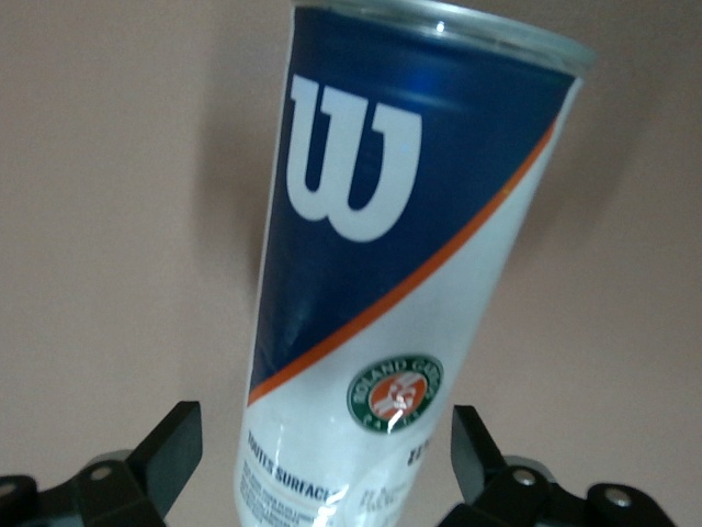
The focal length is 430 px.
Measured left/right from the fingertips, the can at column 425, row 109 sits 1 inch to the right.
